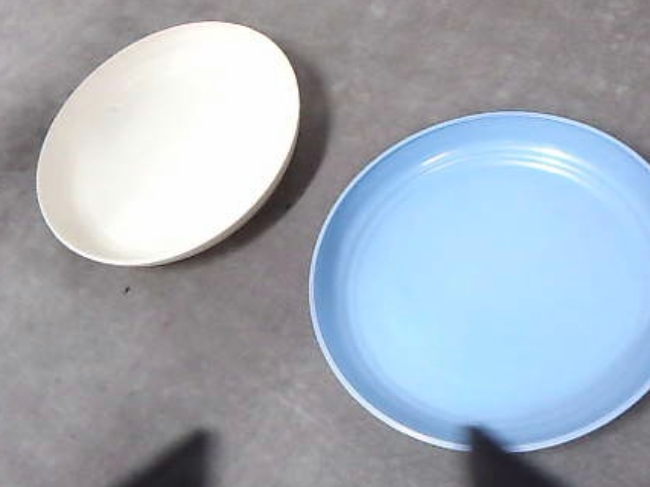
Query: which way from the blue plate at [503, 274] is the gripper in the image, left or right?
Result: left
Query: If the white plate at [172, 142] stays put, which way does the blue plate at [503, 274] go to reach it, right or left?
Result: left
Query: To get the white plate at [172, 142] onto the blue plate at [503, 274], is the required image direction down or up?
Result: down
